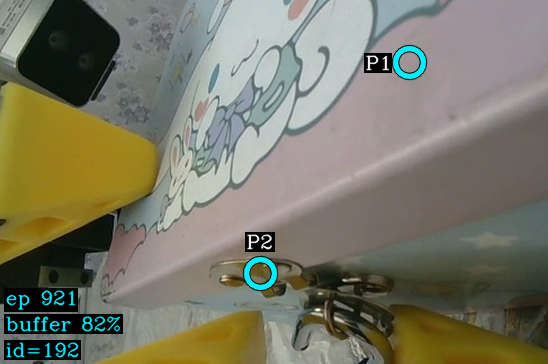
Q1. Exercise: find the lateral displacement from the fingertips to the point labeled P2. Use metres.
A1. left 0.011

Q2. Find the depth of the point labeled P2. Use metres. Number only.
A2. 0.077

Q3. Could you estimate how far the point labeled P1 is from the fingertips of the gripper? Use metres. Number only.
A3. 0.066

